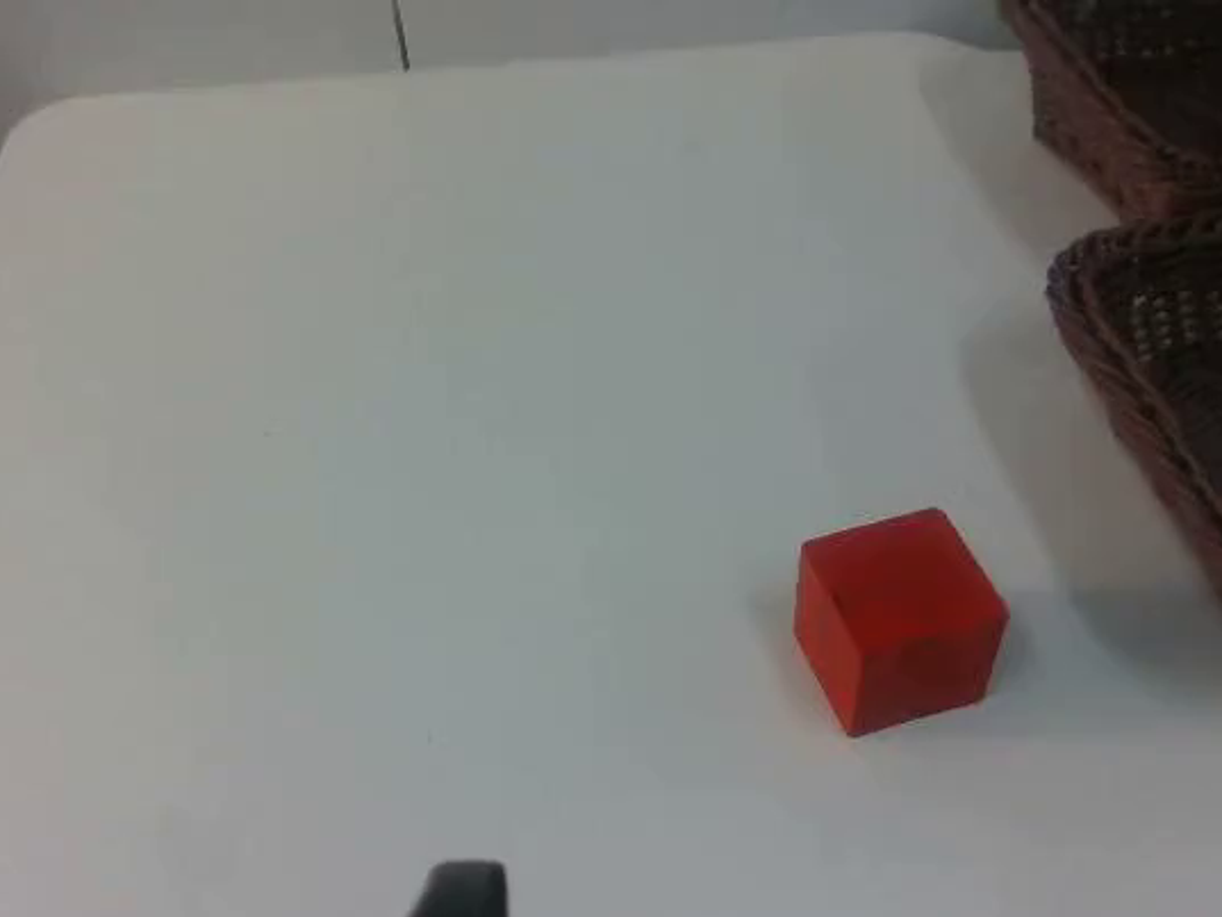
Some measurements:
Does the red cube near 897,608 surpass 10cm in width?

no

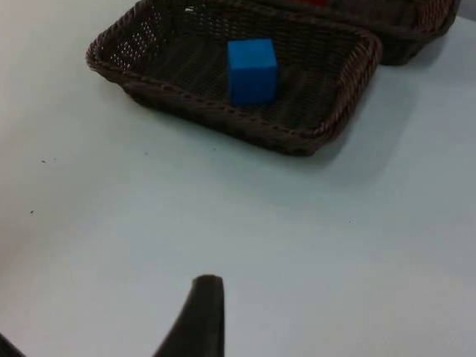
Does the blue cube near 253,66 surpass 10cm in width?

no

